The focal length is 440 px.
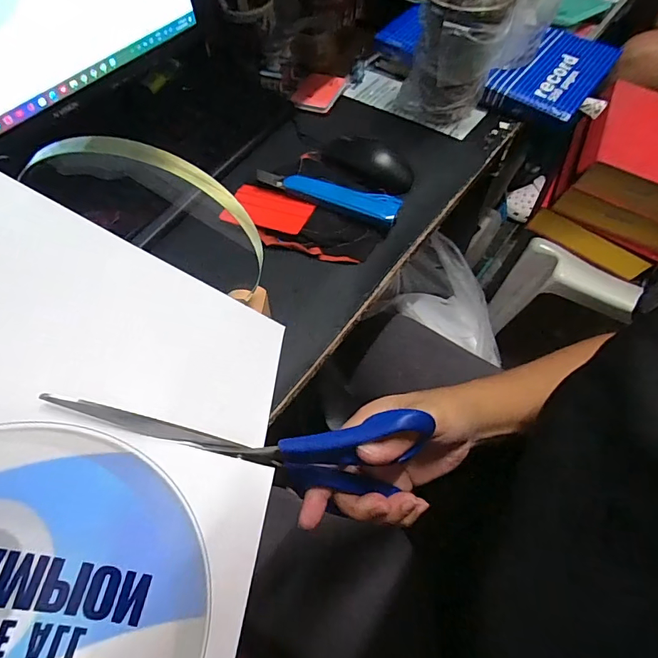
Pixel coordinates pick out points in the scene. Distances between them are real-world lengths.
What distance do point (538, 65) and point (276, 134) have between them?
0.369 metres

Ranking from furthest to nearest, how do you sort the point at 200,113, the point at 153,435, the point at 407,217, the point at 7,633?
the point at 200,113
the point at 407,217
the point at 153,435
the point at 7,633

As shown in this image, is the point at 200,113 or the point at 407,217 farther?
the point at 200,113

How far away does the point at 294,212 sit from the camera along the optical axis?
0.477 metres

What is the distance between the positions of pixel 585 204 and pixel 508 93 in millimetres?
281

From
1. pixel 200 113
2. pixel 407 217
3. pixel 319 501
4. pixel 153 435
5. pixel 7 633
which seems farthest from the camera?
pixel 200 113

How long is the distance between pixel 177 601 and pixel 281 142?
1.680 feet

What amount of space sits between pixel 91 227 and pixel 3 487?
15.2 cm

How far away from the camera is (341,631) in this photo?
45.5 centimetres

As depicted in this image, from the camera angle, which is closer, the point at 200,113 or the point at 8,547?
the point at 8,547

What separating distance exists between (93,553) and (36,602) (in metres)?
0.029

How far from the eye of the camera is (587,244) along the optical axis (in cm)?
83.5

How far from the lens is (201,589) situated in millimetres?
230

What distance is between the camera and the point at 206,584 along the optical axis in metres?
0.231

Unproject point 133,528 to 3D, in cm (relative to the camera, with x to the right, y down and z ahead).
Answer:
(-10.5, 10.6, 22.9)

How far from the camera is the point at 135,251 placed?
276 millimetres

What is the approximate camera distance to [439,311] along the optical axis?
0.839 meters

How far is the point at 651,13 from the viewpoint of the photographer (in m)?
1.088

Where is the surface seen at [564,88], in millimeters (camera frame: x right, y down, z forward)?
(305, -318, 591)

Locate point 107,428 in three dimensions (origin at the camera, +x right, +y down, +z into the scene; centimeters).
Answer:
(-12.5, 5.5, 23.7)

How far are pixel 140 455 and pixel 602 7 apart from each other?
37.68 inches

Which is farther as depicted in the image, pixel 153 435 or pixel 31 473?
pixel 153 435

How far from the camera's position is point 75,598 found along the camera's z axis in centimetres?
21.0
